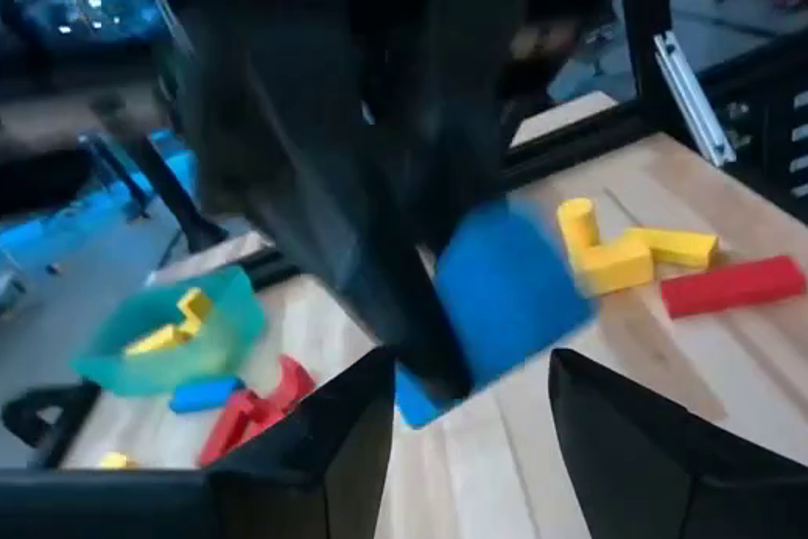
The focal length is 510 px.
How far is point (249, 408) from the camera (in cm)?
43.8
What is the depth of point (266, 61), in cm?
8.9
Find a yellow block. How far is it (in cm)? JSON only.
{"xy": [617, 264], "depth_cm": 40.2}
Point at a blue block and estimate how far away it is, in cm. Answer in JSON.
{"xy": [198, 396], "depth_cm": 48.4}
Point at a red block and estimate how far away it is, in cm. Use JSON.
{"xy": [762, 281], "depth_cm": 35.2}
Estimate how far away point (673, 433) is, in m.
0.067
